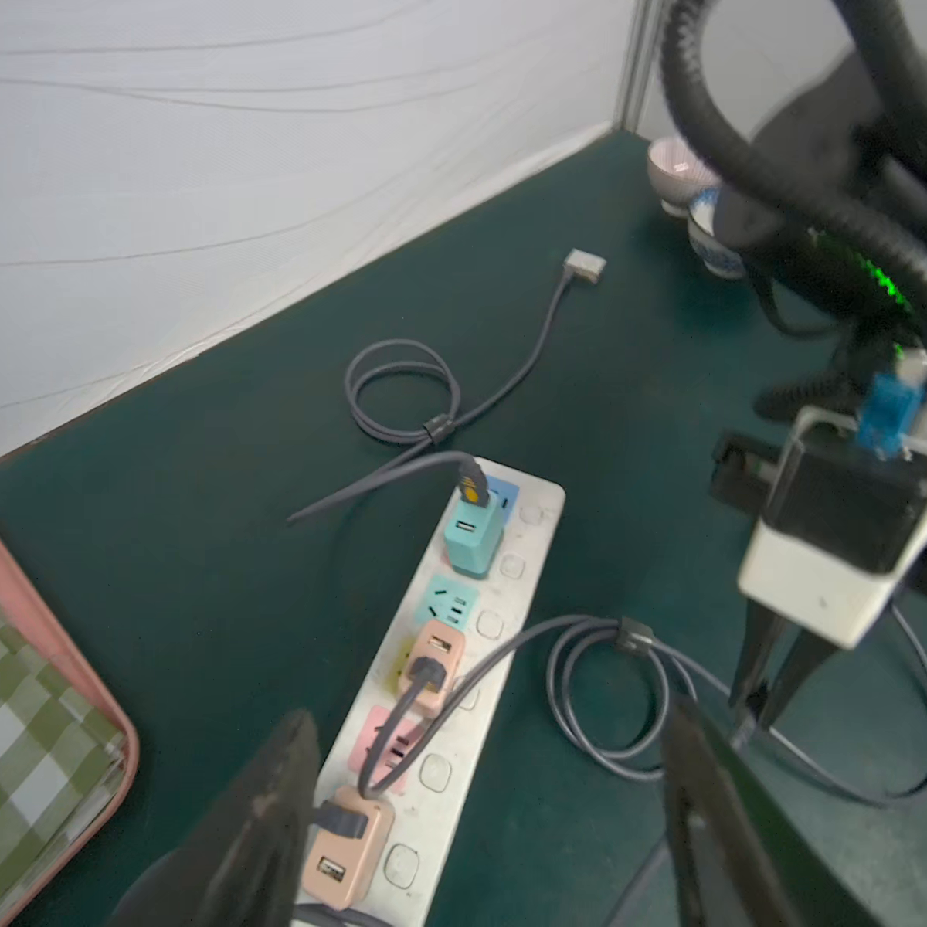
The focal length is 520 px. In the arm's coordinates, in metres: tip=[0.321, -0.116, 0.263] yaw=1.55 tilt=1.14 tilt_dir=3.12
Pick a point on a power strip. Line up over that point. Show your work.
Power strip: at (534, 500)
Going straight down, the gripper lands at: (476, 842)
Gap right in the picture ≈ 0.045 m
Gap up in the picture ≈ 0.190 m
Picture right, in the arm's axes = (cos(yaw), sin(yaw)) = (cos(1.55), sin(1.55)) = (0.021, 1.000)
Picture up, in the arm's axes = (-sin(yaw), cos(yaw)) = (-1.000, 0.021)
Move = gap right · picture right + gap up · picture up = 0.045 · (0.021, 1.000) + 0.190 · (-1.000, 0.021) = (-0.189, 0.049) m
Target = tip + move = (0.321, -0.116) + (-0.189, 0.049) = (0.132, -0.067) m
Length of the move = √((-0.189)² + 0.049²) = 0.195 m
Lined up to begin with (within 0.02 m)? 0.195 ≥ 0.02, so no
